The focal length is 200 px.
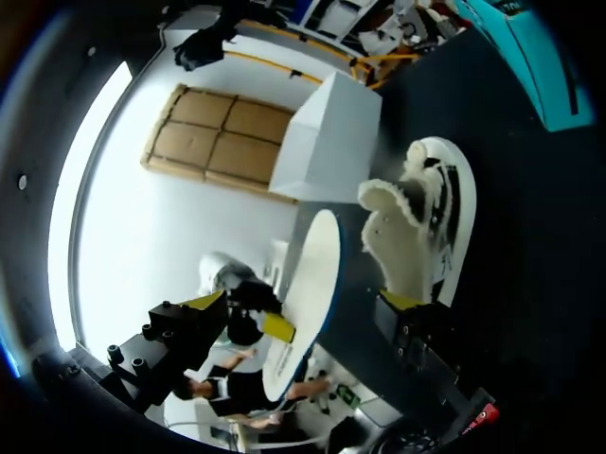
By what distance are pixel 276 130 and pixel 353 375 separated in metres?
1.603

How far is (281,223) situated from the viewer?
5.340ft

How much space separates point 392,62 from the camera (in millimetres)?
1388

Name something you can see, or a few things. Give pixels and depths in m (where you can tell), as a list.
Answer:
- insole (312, 266)
- shoebox (327, 142): 0.375 m
- shoe (426, 218): 0.157 m

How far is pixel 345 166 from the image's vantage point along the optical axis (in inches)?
15.56

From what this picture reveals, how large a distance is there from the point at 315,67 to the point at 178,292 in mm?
2511

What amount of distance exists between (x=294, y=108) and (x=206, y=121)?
2.655 ft

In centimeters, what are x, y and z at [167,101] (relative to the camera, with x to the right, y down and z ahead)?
(-116.9, -106.0, 118.2)

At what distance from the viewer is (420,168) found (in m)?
0.197

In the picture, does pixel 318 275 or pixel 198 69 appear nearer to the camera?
pixel 318 275

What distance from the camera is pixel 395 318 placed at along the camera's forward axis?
76 mm

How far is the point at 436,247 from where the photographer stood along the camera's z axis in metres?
0.165

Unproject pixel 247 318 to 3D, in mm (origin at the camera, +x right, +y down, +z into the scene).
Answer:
(-85, 143, 275)

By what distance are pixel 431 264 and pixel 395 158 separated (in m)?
0.253

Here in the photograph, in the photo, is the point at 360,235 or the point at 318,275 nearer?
the point at 318,275

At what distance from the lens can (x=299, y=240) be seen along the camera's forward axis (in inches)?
27.86

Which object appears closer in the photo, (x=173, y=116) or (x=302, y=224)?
(x=302, y=224)

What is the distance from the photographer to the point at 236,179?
1.386 metres
